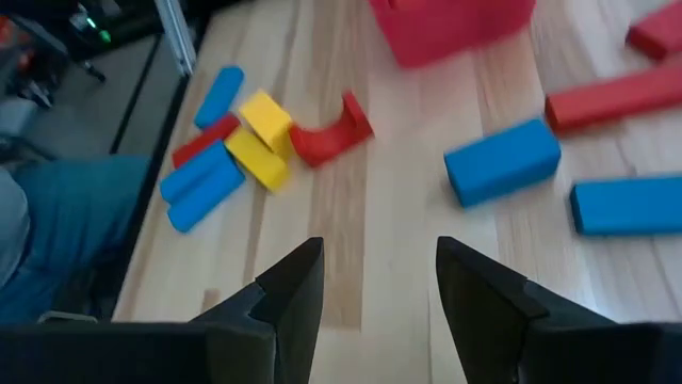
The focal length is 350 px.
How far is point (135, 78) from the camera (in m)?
2.305
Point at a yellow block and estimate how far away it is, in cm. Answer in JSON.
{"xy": [259, 160], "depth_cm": 29.5}
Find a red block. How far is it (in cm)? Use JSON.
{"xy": [643, 92], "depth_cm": 20.4}
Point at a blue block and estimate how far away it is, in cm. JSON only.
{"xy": [509, 160], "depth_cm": 20.0}
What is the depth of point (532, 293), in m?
0.068
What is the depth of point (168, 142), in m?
0.381
